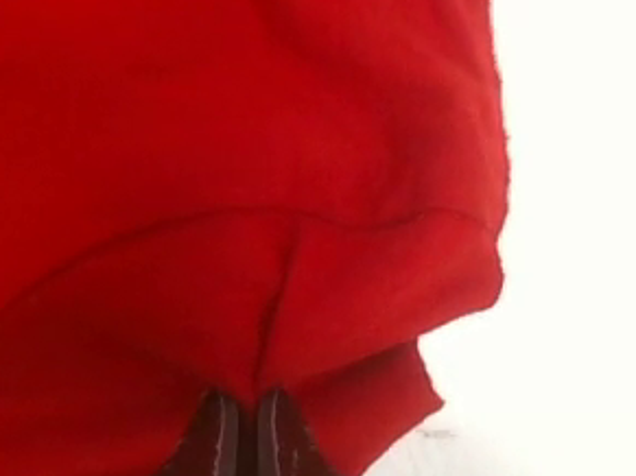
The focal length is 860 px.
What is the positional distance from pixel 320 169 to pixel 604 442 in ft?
0.356

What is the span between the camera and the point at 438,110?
7.04 inches

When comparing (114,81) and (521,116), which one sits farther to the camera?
(521,116)

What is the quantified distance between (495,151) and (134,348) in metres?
0.087

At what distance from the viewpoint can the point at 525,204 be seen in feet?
0.694

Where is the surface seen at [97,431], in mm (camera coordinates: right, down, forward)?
(-48, 42, 180)

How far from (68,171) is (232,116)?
0.121 ft

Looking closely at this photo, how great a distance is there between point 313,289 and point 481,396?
0.066 m

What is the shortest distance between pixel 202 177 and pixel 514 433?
4.14 inches

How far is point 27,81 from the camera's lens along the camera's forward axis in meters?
0.177

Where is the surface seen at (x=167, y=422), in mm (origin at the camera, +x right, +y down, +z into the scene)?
(-32, 39, 178)

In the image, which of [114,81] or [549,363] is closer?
[114,81]

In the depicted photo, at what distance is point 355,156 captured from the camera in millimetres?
180

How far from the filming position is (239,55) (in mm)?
179

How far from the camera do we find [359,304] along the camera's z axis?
0.576ft

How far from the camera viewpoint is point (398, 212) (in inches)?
7.15

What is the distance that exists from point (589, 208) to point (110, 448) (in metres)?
0.127

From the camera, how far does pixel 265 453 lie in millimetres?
110

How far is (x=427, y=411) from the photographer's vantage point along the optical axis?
7.79 inches

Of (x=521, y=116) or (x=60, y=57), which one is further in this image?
(x=521, y=116)

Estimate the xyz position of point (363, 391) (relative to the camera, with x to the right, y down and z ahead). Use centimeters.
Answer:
(1.0, 3.4, 18.7)
